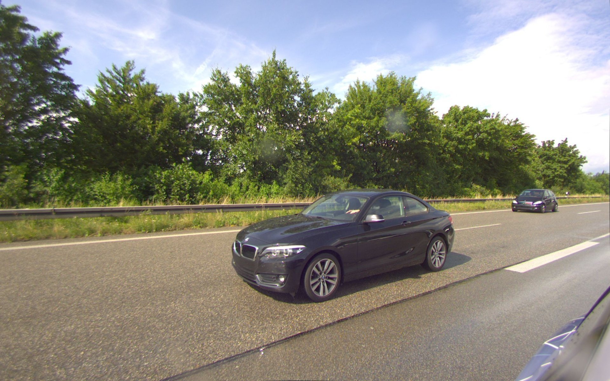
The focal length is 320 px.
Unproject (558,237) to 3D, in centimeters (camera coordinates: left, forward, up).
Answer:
(-810, 992, -152)

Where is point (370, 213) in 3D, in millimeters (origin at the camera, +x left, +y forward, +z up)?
(-1047, 4766, -385)

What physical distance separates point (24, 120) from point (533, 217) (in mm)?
23333

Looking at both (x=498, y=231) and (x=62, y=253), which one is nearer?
(x=62, y=253)

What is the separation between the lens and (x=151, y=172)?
13494 mm

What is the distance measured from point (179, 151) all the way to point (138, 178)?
395 centimetres

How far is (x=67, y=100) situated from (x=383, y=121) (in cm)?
1734

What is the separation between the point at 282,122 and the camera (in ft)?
64.5

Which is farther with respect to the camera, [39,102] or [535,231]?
[39,102]

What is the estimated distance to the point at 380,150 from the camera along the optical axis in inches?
928

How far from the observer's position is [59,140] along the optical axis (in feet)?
44.9

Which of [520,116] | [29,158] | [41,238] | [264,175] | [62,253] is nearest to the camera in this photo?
[62,253]

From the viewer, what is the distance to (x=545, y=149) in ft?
158

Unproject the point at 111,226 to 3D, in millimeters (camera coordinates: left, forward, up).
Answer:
(5917, 9842, -1196)

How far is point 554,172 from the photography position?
46524mm

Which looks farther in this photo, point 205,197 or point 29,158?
point 205,197

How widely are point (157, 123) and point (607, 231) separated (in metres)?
19.4

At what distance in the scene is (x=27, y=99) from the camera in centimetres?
1151

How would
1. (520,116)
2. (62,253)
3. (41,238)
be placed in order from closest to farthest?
(62,253)
(41,238)
(520,116)

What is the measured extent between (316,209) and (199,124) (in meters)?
15.5

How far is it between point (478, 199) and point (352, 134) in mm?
11859

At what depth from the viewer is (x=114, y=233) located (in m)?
9.60

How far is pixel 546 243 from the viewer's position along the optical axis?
862 cm
